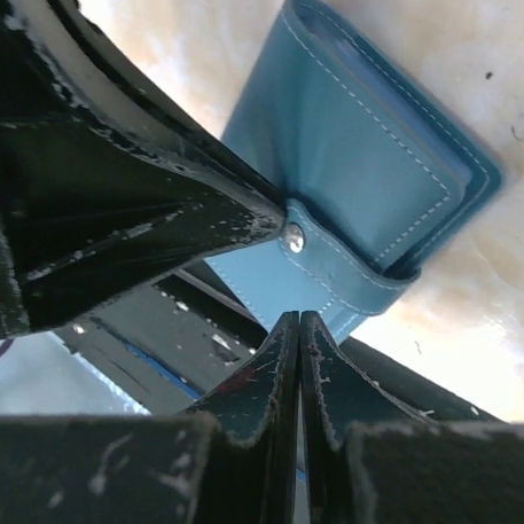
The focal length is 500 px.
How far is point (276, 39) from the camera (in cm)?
13.8
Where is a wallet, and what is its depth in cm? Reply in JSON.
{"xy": [383, 174], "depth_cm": 13.5}
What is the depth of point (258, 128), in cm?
15.5
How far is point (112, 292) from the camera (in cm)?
13.5
